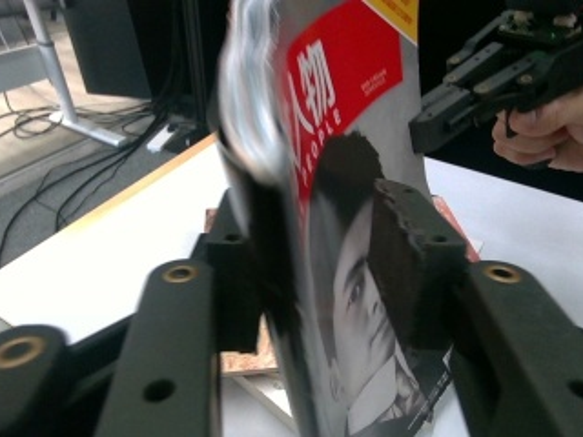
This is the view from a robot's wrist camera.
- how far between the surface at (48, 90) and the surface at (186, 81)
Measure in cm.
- 101.6 centimetres
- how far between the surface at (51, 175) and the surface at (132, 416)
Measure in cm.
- 188.6 centimetres
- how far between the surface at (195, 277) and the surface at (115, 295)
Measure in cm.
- 32.8 centimetres
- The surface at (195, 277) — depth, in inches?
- 2.9 inches
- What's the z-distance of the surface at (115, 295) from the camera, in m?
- 0.363 metres
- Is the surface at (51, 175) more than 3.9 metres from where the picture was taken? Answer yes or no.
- No
